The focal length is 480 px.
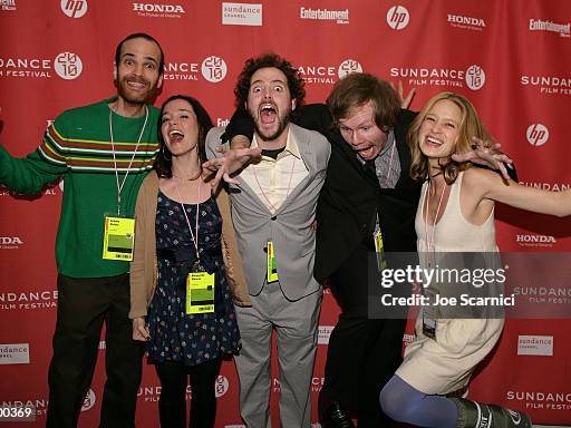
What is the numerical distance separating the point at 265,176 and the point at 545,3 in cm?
225

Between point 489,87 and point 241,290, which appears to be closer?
point 241,290

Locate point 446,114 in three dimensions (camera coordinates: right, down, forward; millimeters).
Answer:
(766, -474, 2271)

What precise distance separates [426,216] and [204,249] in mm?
1119

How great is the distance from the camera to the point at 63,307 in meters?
2.68

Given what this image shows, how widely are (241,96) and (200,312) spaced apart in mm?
1171

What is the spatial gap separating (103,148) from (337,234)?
1324 millimetres

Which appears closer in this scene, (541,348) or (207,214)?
(207,214)

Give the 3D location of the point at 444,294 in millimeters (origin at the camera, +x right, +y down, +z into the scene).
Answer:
(765, 389, 2303)

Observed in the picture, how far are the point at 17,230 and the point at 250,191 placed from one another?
1.71m

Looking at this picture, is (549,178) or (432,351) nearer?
(432,351)

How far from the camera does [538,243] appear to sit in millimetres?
3245

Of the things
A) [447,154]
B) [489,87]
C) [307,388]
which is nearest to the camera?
[447,154]

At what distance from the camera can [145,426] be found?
10.9 ft

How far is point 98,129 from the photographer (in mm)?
2634

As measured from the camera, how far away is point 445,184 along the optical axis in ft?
7.61

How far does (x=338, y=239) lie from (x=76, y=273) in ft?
4.59

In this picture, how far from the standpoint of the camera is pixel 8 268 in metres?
3.16

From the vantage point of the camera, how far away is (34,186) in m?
2.76

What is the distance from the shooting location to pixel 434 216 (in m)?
2.35

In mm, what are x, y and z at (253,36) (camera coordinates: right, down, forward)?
(-201, -1132, 3098)

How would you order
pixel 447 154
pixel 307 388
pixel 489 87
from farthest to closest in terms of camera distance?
pixel 489 87 → pixel 307 388 → pixel 447 154

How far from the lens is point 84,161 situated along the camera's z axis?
2.61 metres
